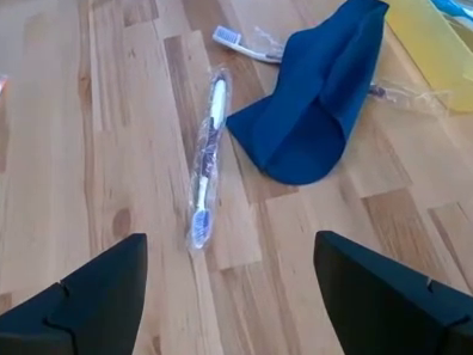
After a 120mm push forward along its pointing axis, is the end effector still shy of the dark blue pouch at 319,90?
yes

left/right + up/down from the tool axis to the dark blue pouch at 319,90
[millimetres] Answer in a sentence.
Move 93mm to the right and 10mm up.

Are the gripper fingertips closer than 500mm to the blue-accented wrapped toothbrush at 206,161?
yes

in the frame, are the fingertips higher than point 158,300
Yes.

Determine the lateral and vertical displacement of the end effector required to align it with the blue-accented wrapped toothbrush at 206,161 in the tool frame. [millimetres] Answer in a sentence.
Go 7mm to the left and 51mm down.

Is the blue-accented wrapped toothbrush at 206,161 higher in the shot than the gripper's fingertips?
Yes.

